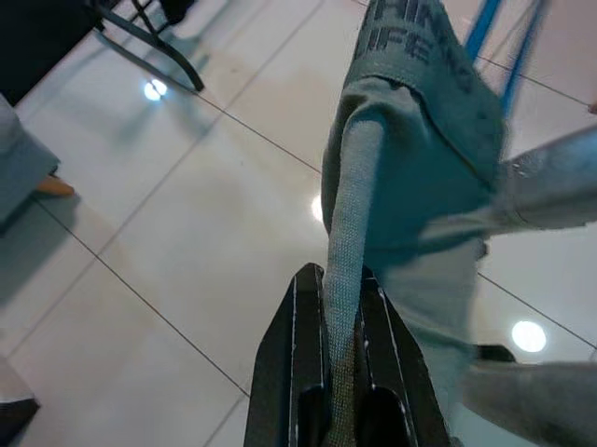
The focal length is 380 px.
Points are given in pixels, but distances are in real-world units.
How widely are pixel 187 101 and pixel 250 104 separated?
207mm

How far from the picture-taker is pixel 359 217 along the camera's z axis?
0.294ft

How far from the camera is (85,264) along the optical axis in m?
1.03

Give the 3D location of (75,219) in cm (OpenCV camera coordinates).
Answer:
(-64.5, 0.0, 108.3)

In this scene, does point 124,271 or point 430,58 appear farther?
point 124,271

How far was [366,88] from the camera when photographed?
0.12 metres

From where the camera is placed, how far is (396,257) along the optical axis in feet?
0.45

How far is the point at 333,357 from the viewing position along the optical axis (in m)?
0.08

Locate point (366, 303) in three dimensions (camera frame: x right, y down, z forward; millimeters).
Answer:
(14, 18, 83)

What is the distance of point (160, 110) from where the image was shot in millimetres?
1170

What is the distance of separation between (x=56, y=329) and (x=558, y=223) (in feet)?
3.63

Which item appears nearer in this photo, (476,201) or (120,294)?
(476,201)

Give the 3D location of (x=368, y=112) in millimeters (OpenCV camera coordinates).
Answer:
(20, -31, 109)

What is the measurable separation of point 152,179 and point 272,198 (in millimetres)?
364

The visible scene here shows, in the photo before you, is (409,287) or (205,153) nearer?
(409,287)

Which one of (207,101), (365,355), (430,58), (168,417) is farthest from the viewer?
(207,101)

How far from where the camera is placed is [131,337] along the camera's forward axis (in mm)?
934

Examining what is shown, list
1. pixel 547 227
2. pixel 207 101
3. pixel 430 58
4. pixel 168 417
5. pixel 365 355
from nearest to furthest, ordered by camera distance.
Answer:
pixel 365 355, pixel 430 58, pixel 547 227, pixel 168 417, pixel 207 101

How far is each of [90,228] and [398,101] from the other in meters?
1.13

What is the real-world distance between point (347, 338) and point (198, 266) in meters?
0.94

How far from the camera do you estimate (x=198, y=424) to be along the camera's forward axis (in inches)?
33.30

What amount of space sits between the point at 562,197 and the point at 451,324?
313 mm

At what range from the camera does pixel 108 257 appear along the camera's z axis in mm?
1024
